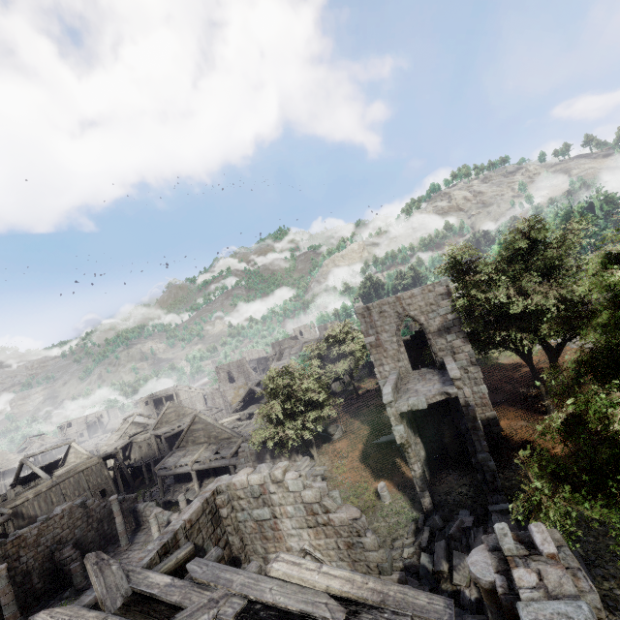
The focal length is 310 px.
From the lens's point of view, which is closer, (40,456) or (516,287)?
(516,287)

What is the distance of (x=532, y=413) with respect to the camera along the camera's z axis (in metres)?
20.0

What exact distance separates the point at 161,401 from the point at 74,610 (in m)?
68.4

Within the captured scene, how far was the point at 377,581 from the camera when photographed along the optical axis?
7.22m

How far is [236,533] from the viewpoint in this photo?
38.0 ft

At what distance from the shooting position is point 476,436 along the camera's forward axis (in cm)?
1465

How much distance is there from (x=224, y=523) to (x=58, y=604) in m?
18.3

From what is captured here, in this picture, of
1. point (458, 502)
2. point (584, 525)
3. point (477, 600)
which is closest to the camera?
point (477, 600)

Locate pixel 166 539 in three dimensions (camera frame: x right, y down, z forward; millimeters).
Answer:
(-4383, 6981, 9445)

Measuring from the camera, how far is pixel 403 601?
668 cm

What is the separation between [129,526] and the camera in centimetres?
2680

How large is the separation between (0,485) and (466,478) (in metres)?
87.5

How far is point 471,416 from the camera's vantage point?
14312 millimetres

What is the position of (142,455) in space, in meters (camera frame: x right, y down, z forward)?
(-24.12, 21.05, 44.75)

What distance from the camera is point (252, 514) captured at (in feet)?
37.8

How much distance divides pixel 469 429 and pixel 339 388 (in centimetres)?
3430

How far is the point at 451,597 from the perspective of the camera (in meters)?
10.8

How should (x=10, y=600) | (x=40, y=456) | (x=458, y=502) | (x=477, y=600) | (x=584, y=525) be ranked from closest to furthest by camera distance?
(x=477, y=600), (x=584, y=525), (x=458, y=502), (x=10, y=600), (x=40, y=456)

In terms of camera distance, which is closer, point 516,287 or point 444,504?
point 444,504

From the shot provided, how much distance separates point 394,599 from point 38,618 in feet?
26.0

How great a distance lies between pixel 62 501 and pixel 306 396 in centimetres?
3193

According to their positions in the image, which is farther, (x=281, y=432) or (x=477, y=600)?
(x=281, y=432)

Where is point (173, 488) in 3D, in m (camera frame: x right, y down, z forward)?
(-13.20, 17.33, 30.06)
